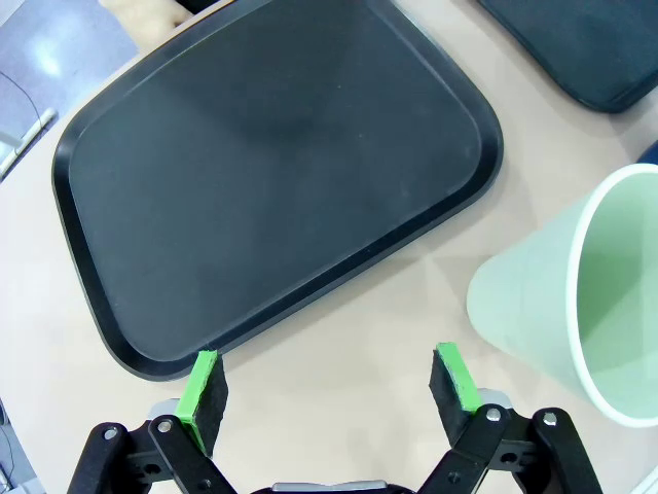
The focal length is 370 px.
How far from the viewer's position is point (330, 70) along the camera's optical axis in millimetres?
269

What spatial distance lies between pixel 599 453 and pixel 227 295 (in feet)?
1.06

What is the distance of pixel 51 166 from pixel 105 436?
1.020ft

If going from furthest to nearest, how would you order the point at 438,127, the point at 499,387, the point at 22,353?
the point at 22,353
the point at 438,127
the point at 499,387

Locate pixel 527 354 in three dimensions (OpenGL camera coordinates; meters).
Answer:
(0.082, -0.041, -0.134)

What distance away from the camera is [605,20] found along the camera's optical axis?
0.25m

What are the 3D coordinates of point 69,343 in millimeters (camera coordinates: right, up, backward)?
(-231, -80, -270)

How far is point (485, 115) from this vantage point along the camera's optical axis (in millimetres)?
245

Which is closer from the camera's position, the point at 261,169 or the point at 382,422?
the point at 382,422

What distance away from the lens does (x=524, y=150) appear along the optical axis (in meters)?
0.25

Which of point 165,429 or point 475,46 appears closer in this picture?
point 165,429

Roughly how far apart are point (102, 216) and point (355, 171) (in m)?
0.21

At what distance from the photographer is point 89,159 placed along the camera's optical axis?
284 millimetres

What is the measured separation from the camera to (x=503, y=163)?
24.9 cm

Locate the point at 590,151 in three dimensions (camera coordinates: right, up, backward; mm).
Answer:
(214, 83, -242)

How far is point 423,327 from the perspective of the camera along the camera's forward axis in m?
0.24

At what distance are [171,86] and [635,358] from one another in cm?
37.5

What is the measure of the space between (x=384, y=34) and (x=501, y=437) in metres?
0.30

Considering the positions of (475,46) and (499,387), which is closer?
(499,387)

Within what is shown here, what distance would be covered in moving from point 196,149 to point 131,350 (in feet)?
0.54

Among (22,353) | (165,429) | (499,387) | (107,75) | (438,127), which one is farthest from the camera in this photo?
(107,75)

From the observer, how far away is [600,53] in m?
0.25

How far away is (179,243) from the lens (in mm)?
264
